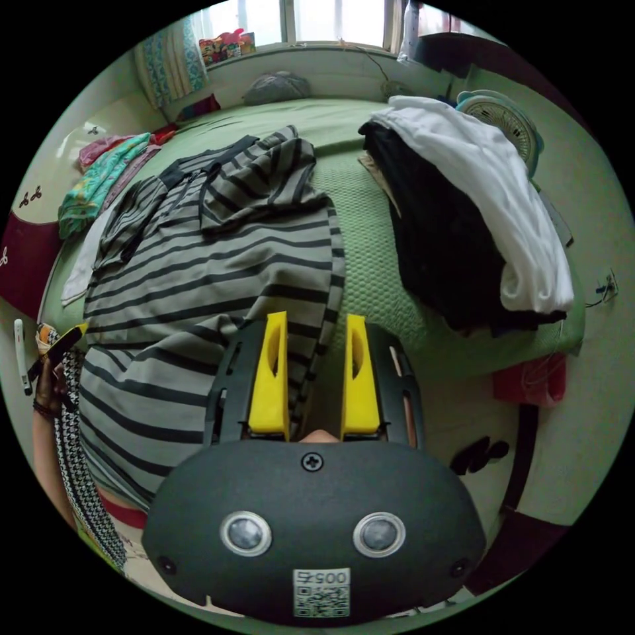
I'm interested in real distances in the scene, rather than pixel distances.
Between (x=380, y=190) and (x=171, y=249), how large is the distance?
29.0cm

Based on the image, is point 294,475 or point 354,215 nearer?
point 294,475

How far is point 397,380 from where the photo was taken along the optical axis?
0.245 feet

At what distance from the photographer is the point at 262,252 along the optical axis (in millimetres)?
162

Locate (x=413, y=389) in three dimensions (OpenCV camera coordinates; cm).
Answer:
(4.3, 3.0, 7.1)

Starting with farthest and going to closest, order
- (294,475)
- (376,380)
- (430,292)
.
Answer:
(430,292) → (376,380) → (294,475)

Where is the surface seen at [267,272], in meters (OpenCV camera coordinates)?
(-0.042, -0.042, 0.155)

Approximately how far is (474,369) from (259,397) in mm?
257

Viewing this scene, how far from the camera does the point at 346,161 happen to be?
23.1cm

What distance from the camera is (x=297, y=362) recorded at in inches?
6.66

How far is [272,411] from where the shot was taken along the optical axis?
6.4 cm

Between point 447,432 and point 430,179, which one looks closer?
point 430,179

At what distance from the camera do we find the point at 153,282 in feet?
0.587

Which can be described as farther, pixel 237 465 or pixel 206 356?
pixel 206 356

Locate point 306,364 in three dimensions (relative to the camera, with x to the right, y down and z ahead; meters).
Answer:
(-0.009, 0.041, 0.170)

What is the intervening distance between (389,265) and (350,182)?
0.472 feet

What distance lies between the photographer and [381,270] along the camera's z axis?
0.168 m

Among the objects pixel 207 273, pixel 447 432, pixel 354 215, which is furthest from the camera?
pixel 447 432

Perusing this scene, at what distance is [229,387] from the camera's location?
0.071 metres

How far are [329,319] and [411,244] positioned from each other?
104 millimetres

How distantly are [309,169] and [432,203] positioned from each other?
178mm

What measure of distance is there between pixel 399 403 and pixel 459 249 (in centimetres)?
10.1

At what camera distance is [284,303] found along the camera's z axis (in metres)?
0.151
